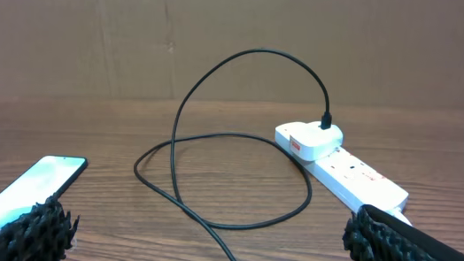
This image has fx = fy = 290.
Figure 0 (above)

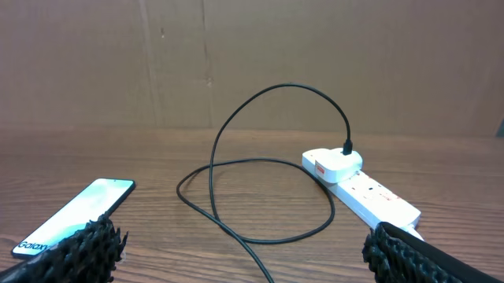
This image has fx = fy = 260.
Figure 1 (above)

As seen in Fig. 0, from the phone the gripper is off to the right.
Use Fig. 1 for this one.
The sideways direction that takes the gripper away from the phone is right.
